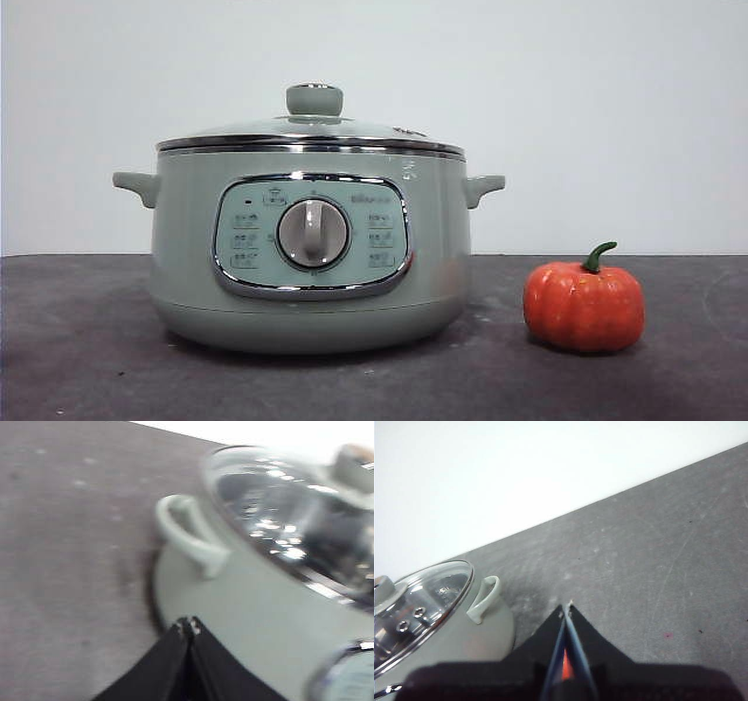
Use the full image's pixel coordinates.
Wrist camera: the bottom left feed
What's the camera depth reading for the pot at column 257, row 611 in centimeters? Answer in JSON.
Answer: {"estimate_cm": 28.9}
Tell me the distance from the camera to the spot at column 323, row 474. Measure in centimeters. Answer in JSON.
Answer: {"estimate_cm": 33.2}
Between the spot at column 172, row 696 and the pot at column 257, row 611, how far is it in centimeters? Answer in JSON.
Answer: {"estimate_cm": 19.8}
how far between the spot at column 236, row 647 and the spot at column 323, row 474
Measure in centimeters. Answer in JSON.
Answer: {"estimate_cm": 14.9}
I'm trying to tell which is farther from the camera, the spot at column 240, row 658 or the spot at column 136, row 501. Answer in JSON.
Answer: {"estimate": "spot at column 136, row 501"}
